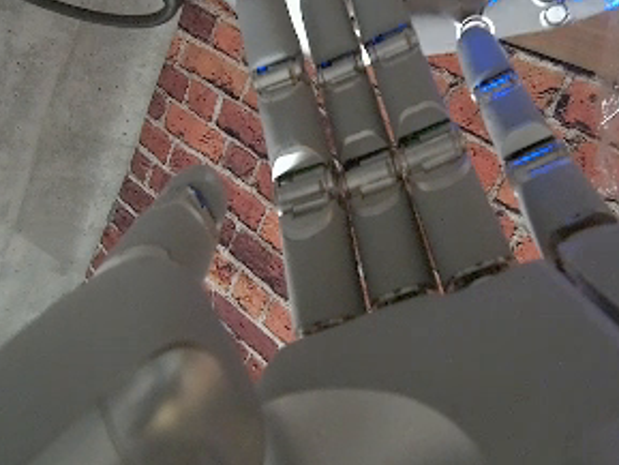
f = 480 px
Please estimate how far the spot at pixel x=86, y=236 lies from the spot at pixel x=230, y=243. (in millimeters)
Approximately 491 millimeters.
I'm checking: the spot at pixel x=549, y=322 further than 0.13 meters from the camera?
No.
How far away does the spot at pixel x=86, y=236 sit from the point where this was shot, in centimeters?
Approximately 126.7 centimeters.
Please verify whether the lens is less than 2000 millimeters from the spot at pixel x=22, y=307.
Yes.
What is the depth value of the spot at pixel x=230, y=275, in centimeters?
Approximately 100.4 centimeters.
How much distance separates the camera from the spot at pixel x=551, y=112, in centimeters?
Approximately 66.6 centimeters.
